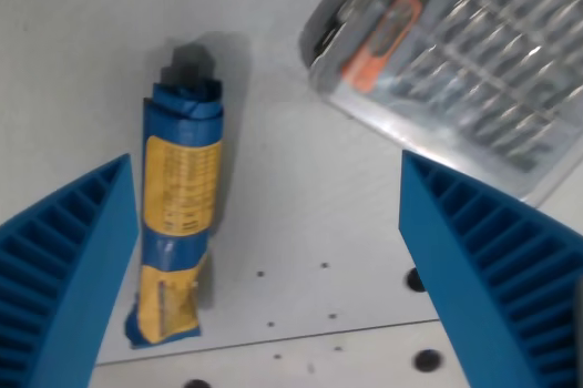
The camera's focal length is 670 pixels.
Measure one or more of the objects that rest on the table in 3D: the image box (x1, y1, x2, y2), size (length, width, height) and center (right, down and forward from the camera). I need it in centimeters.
1. blue and yellow wrapper: [126, 80, 223, 347]; [14.5, 3.6, 3.4]; [-5.8, 1.1, 33.5] cm

